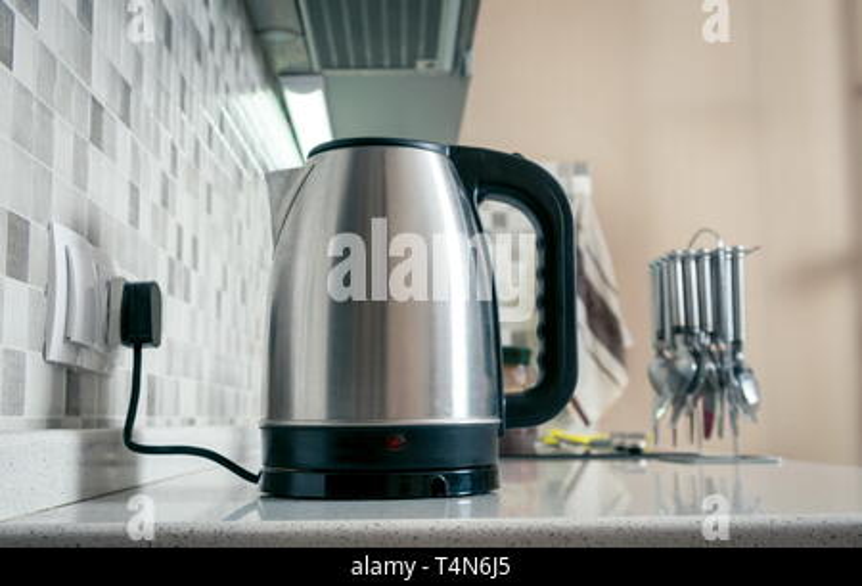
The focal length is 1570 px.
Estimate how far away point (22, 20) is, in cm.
93.8
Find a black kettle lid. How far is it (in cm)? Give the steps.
Pixel: (378, 142)
Edges: (309, 154), (447, 146)
Size in the image = √((447 − 309)² + (154 − 146)²) = 138 px
True size ≈ 9.1 cm
Depth = focal length × true size / size in the image = 1570 × 9.1 / 138 = 103.5 cm
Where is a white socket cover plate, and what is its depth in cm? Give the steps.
Pixel: (77, 303)
Edges: (71, 230), (83, 370)
Size in the image = √((83 − 71)² + (370 − 230)²) = 141 px
True size ≈ 8.9 cm
Depth = focal length × true size / size in the image = 1570 × 8.9 / 141 = 99.1 cm
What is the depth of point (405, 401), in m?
0.981
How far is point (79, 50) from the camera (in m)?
1.040
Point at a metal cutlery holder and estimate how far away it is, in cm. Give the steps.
Pixel: (702, 343)
Edges: (700, 232), (702, 447)
Size in the image = √((702 − 700)² + (447 − 232)²) = 215 px
True size ≈ 27.3 cm
Depth = focal length × true size / size in the image = 1570 × 27.3 / 215 = 199.4 cm
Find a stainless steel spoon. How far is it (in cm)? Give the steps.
Pixel: (740, 339)
Edges: (736, 247), (753, 420)
Size in the image = √((753 − 736)² + (420 − 247)²) = 174 px
True size ≈ 21.6 cm
Depth = focal length × true size / size in the image = 1570 × 21.6 / 174 = 194.9 cm
